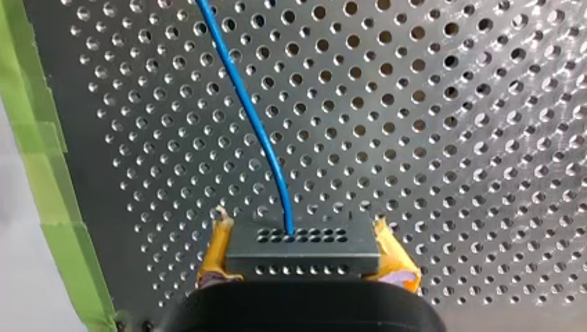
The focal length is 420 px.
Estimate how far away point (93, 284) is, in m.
0.387
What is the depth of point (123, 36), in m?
0.289
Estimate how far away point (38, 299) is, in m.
0.411
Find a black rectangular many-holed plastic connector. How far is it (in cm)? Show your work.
Location: (331, 252)
Opposite edges: (229, 249), (377, 249)
Size in pixels = 377 - 229 = 148 px
Real size ≈ 4.0 cm
Depth = focal length * real size / size in pixels = 420 * 4.0 / 148 = 11.4 cm
